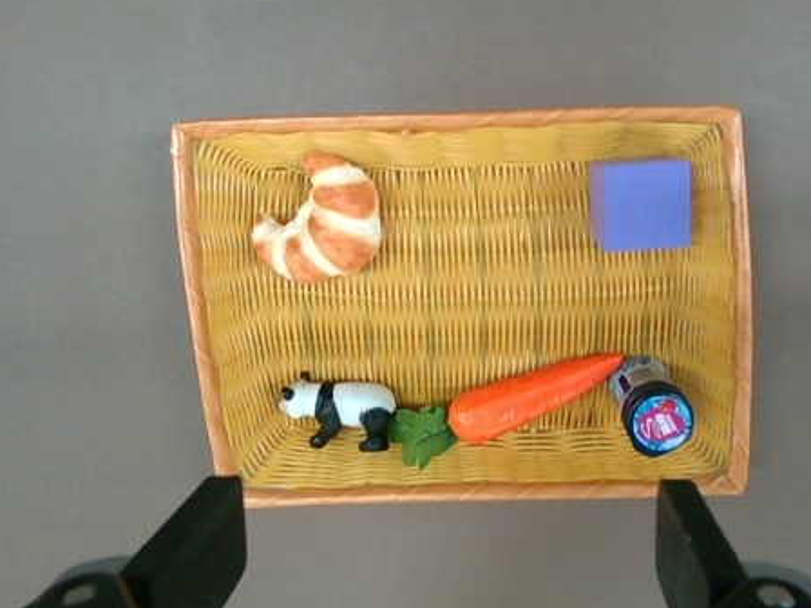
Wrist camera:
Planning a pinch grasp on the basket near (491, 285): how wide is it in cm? Approx. 28 centimetres
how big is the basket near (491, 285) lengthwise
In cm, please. Approx. 39 centimetres
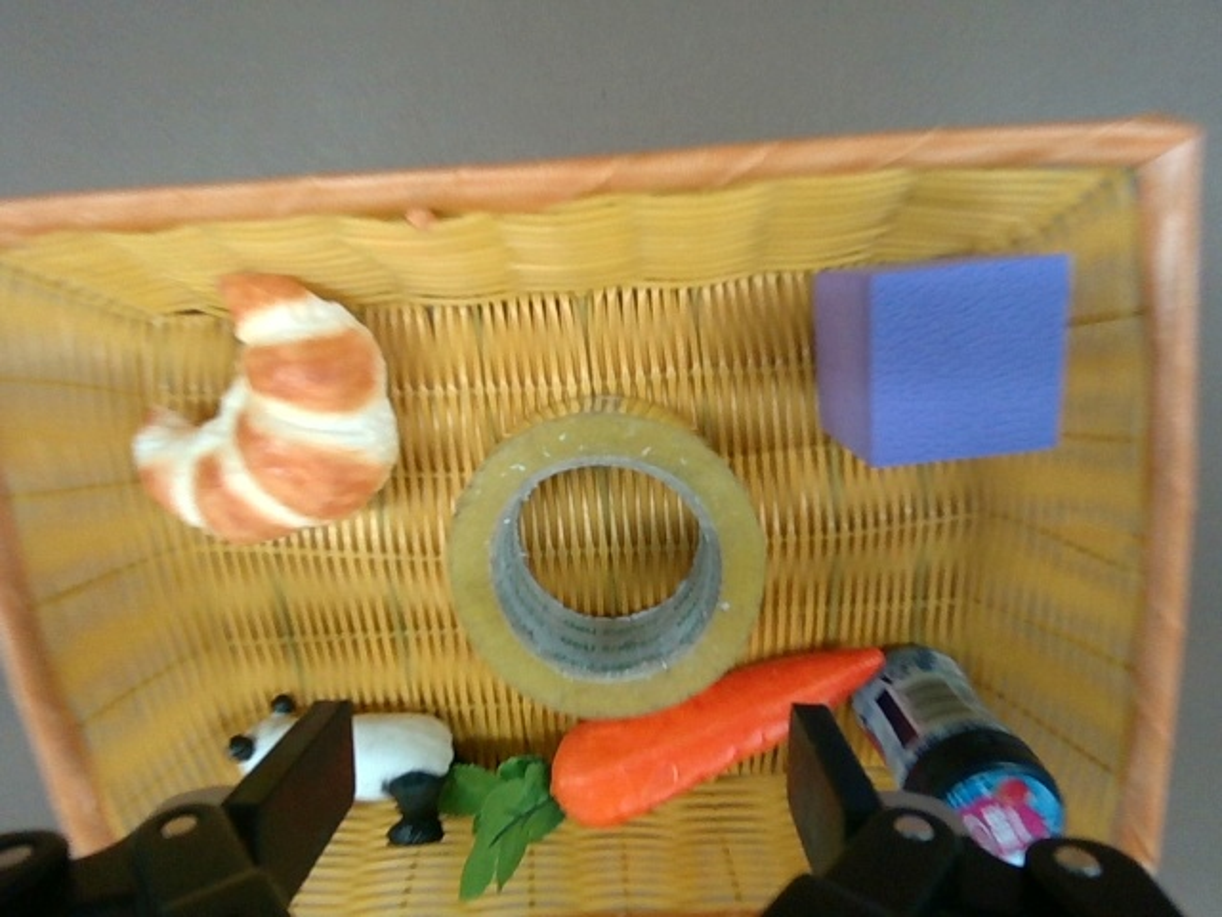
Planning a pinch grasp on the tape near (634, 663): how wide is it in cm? Approx. 11 centimetres
